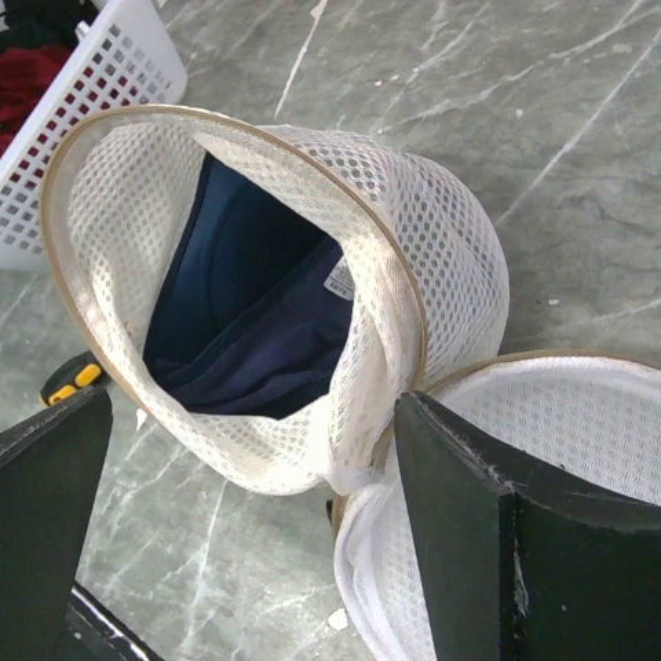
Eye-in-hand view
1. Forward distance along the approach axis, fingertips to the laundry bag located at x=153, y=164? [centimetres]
16.2
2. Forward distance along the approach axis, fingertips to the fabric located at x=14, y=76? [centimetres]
35.8
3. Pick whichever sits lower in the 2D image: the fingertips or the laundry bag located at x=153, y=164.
the fingertips
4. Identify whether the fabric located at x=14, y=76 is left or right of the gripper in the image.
left
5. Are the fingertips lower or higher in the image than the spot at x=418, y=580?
higher
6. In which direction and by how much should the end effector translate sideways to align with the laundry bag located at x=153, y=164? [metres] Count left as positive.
+0.053
